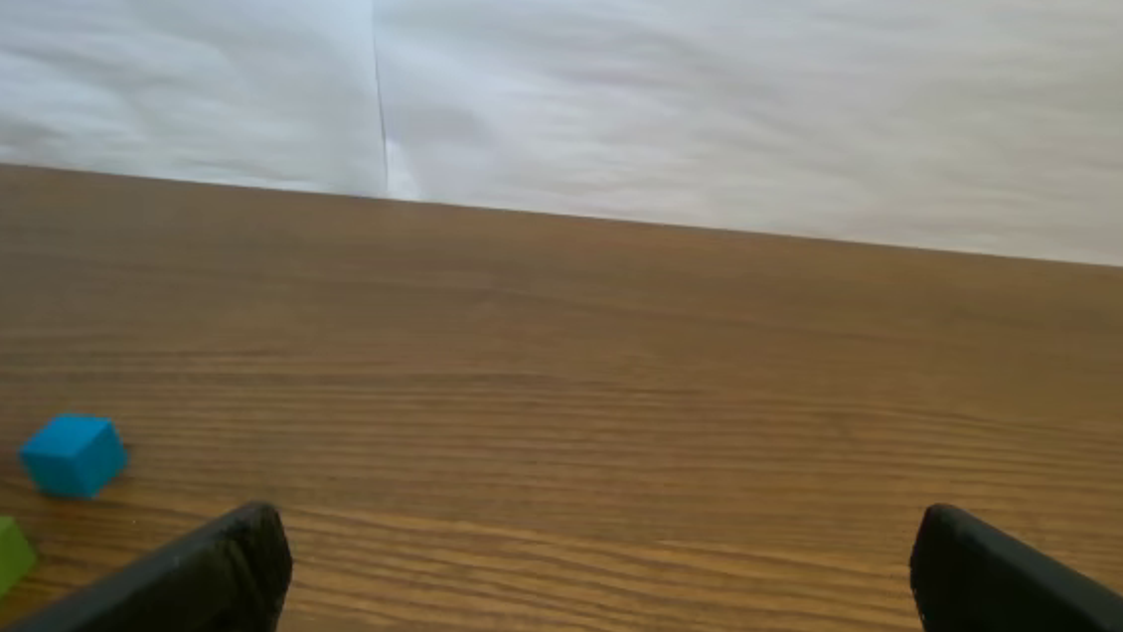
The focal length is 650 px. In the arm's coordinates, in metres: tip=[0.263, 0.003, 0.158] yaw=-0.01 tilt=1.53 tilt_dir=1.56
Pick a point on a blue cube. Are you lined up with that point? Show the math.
Blue cube: pixel (70, 456)
Where the gripper would land if lowered vertically: below the picture
Gap right in the picture ≈ -0.236 m
Gap up in the picture ≈ 0.151 m
Picture right, in the arm's axes = (cos(yaw), sin(yaw)) = (cos(-0.01), sin(-0.01)) = (1.000, -0.010)
Picture up, in the arm's axes = (-sin(yaw), cos(yaw)) = (0.010, 1.000)
Move = gap right · picture right + gap up · picture up = -0.236 · (1.000, -0.010) + 0.151 · (0.010, 1.000) = (-0.234, 0.153) m
Goal = tip + move = (0.263, 0.003) + (-0.234, 0.153) = (0.029, 0.156) m
Length of the move = √((-0.234)² + 0.153²) = 0.280 m
Lined up (within 0.02 m)? 0.280 ≥ 0.02, so no
